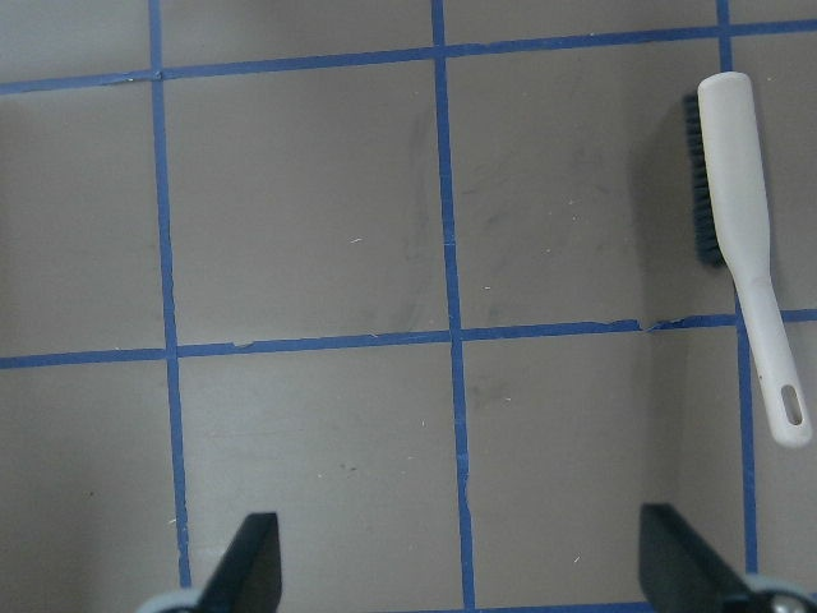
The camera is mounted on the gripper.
For the fingertips to be even with the brush handle seen at <724, 95>, the arm must advance 29.6 cm.
To point straight at the brush handle seen at <724, 95>, the robot's hand shifts in its camera picture up.
Measured sideways from the fingers, the position of the brush handle seen at <724, 95> is 21.5 cm to the right.
